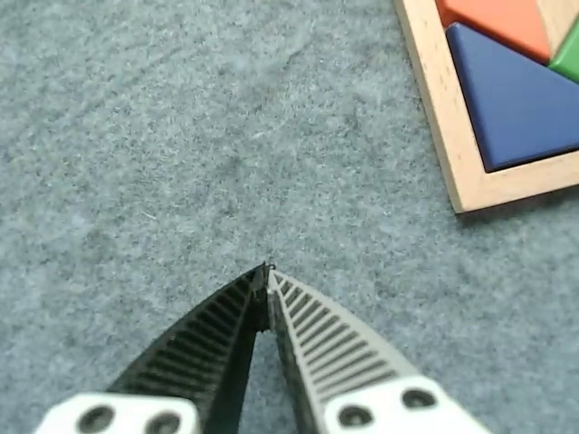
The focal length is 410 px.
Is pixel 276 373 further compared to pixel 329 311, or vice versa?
pixel 276 373

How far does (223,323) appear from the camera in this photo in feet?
0.340

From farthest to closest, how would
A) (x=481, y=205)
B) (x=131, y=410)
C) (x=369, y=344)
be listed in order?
(x=481, y=205), (x=369, y=344), (x=131, y=410)

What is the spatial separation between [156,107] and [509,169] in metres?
0.117

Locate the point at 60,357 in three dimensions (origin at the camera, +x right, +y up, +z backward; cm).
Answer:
(-7.7, -4.8, -13.9)

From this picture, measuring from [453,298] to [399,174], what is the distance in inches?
1.71

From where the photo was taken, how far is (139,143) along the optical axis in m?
0.142

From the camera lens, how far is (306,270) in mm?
135

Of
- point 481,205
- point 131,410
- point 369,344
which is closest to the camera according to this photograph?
point 131,410

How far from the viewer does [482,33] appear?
0.418 ft

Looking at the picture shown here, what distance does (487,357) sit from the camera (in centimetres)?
12.8

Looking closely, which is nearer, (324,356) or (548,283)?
(324,356)

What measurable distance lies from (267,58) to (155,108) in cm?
4.2

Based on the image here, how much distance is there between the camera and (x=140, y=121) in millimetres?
142

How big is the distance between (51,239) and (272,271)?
0.078 m

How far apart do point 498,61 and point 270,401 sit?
12.8 cm

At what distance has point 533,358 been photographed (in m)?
0.127

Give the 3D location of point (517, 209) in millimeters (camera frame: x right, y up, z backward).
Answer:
(73, 2, -131)

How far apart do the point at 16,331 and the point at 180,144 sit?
0.085m

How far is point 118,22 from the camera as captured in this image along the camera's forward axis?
0.477 ft

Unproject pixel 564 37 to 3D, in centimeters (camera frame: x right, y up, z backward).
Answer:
(8.4, 5.5, -12.4)

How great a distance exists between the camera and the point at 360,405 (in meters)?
0.073

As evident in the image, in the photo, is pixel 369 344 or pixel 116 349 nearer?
pixel 369 344
